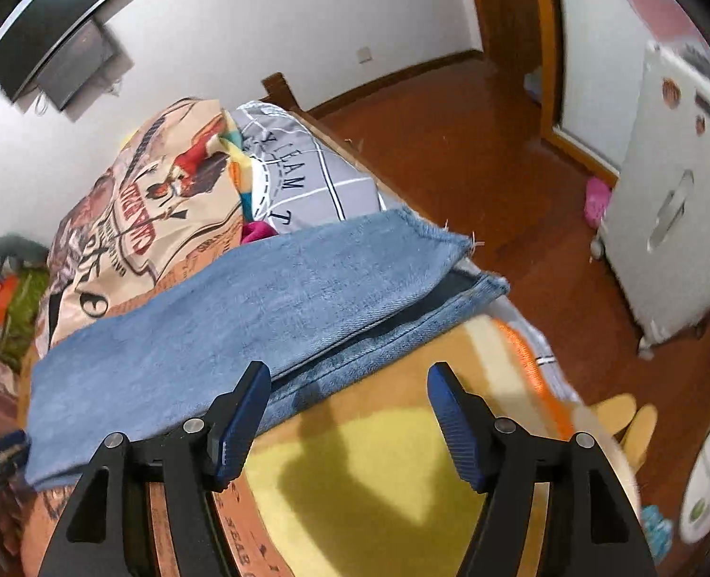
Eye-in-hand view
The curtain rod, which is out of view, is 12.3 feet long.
(1) Checking: how far is the spot at <209, 379> from my camera right now? (in centimetres)
Solution: 15.6
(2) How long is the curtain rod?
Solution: The curtain rod is 12.3 feet long.
(3) Which has the lower depth value, the frayed leg hems at <455, 261> or the yellow blanket at <380, 480>?
Solution: yellow blanket
(4) Depth-wise, the wooden floor at <474, 148> or the pants at <243, 314>: which comes first?
Solution: pants
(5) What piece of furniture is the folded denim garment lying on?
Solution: The folded denim garment is lying on a bed.
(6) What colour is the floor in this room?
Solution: The floor is reddish-brown.
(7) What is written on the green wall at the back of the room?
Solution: The wall is white, with no visible writing.
